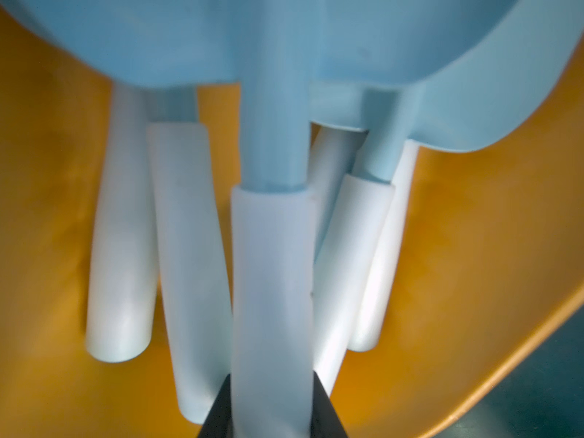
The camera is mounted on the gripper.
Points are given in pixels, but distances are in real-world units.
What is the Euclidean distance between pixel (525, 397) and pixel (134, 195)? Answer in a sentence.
The distance from pixel (525, 397) to pixel (134, 195) is 0.409 metres.

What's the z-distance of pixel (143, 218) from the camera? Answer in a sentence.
Pixel (143, 218) is at a depth of 0.084 metres.

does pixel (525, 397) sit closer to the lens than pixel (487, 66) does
nope

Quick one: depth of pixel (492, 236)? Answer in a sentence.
The depth of pixel (492, 236) is 0.089 metres.

